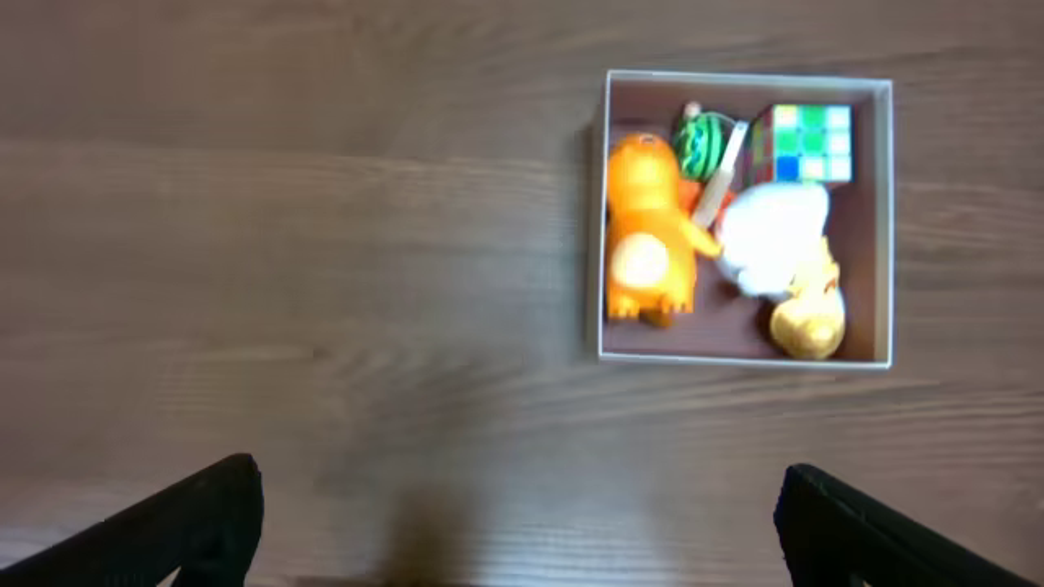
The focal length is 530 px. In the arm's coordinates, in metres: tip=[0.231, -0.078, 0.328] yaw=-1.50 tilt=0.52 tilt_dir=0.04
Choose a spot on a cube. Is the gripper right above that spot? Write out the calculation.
Cube: pixel (800, 152)
Spot straight below the gripper: (516, 363)
Error right in the picture ≈ 0.207 m
Error up in the picture ≈ 0.159 m
Picture right, in the arm's axes = (cos(yaw), sin(yaw)) = (cos(-1.50), sin(-1.50)) = (0.071, -0.997)
Picture up, in the arm's axes = (-sin(yaw), cos(yaw)) = (0.997, 0.071)
Move = error right × picture right + error up × picture up = 0.207 × (0.071, -0.997) + 0.159 × (0.997, 0.071) = (0.173, -0.195) m
Goal = tip + move = (0.231, -0.078) + (0.173, -0.195) = (0.404, -0.273) m
Length of the move = √(0.173² + (-0.195)²) = 0.261 m
Lined up (within 0.02 m)? 0.261 ≥ 0.02, so no
